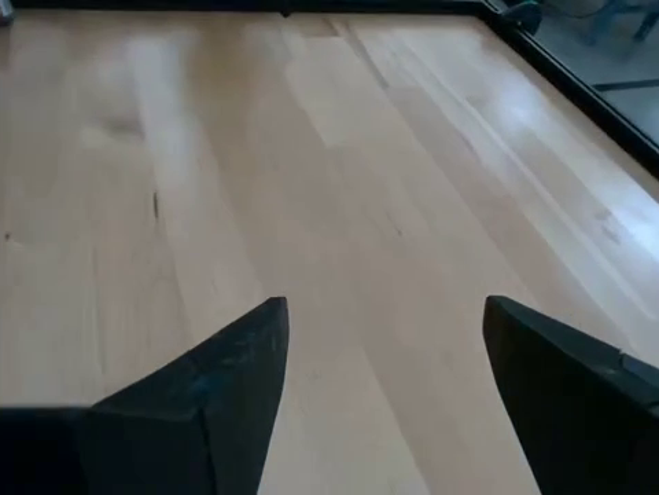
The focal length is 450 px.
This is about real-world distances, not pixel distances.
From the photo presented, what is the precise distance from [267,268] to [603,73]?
319.1cm

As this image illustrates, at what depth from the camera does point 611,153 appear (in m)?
0.467

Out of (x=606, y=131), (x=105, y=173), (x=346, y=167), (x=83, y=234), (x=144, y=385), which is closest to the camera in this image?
(x=144, y=385)

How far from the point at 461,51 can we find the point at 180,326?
1.596 ft

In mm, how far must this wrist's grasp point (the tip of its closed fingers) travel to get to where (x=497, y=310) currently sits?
26

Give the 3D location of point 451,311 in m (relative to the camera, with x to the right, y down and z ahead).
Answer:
(0.082, 0.043, 0.300)

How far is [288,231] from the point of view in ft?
1.049

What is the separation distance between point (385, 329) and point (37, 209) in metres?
0.239

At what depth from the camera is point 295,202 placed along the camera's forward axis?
0.339 metres

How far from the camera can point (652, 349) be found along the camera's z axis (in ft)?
1.013

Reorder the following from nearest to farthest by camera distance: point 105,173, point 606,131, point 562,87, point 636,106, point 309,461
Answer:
point 309,461
point 105,173
point 606,131
point 562,87
point 636,106

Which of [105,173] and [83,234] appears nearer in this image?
[83,234]

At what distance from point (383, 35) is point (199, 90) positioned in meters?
0.257

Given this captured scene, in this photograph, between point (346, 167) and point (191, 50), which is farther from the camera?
point (191, 50)

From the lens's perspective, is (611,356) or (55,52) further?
(55,52)

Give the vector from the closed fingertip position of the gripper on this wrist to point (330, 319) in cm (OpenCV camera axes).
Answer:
(-1.3, 2.6, 17.2)

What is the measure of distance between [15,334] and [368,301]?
201 millimetres

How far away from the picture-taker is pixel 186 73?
421 millimetres

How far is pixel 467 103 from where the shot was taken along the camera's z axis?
477mm

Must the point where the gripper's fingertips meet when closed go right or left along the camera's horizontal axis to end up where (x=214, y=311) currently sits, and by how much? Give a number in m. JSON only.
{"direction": "left", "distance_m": 0.082}

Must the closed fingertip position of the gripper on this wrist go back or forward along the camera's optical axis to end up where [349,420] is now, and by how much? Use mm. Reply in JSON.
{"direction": "forward", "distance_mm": 134}

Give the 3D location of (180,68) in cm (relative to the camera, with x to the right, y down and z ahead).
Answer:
(-14.1, -17.0, 42.6)

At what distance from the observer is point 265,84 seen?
43.2 centimetres

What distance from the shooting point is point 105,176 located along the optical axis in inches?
12.71

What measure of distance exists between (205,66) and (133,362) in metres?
0.303

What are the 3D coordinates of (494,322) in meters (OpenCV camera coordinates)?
(0.037, 0.017, 0.100)

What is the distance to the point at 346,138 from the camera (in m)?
0.400
